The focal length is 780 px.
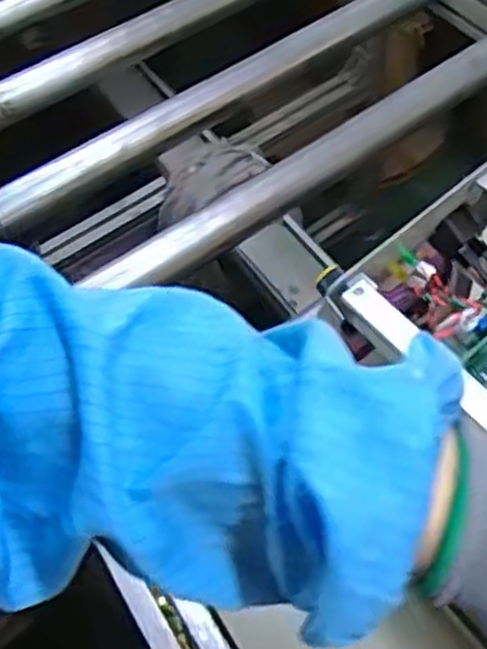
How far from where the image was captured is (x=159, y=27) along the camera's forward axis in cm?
89.8

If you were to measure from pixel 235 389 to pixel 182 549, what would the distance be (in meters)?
0.06

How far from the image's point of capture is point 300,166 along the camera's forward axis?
0.75 meters

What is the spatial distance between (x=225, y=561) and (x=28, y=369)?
9.5 cm

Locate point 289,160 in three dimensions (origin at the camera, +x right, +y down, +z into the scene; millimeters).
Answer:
(46, -165, 760)

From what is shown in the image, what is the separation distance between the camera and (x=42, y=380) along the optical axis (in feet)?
0.88

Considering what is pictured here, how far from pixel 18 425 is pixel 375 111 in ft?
1.96

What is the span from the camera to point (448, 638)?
0.52m

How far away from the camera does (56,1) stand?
0.96 meters

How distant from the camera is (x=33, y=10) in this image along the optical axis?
956mm

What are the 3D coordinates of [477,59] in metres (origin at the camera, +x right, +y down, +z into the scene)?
(0.259, -0.291, 0.804)

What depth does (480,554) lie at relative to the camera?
9.96 inches

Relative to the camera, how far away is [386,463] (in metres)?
0.23

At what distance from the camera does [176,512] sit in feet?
0.90

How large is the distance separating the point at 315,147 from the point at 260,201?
8.5cm

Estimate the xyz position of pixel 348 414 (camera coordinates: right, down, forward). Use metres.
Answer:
(0.031, 0.024, 0.238)

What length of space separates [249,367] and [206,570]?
70mm

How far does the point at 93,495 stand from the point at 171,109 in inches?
24.59
